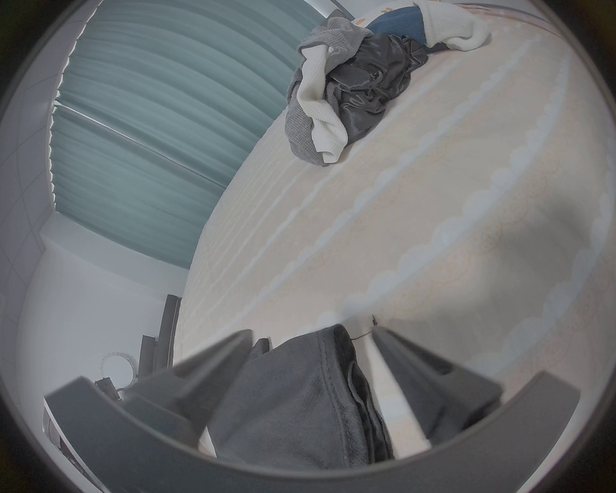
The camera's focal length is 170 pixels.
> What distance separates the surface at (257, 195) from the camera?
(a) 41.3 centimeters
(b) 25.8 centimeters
(a) 41.3 centimeters
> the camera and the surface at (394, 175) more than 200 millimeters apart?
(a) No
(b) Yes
(a) No
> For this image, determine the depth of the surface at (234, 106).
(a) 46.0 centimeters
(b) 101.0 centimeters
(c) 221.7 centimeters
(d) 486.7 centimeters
(b) 101.0 centimeters
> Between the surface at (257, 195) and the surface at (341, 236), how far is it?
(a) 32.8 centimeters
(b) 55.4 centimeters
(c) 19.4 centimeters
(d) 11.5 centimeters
(a) 32.8 centimeters
